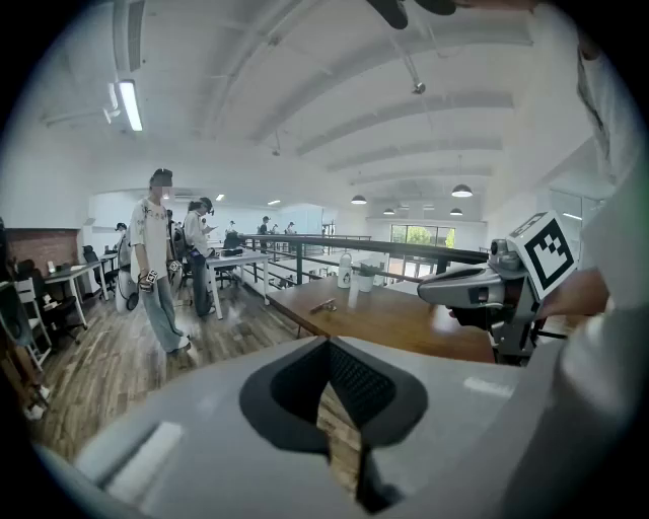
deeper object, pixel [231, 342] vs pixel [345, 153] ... pixel [345, 153]
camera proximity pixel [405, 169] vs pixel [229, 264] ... pixel [229, 264]
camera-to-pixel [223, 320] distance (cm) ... 160
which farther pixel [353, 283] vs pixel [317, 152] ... pixel [317, 152]
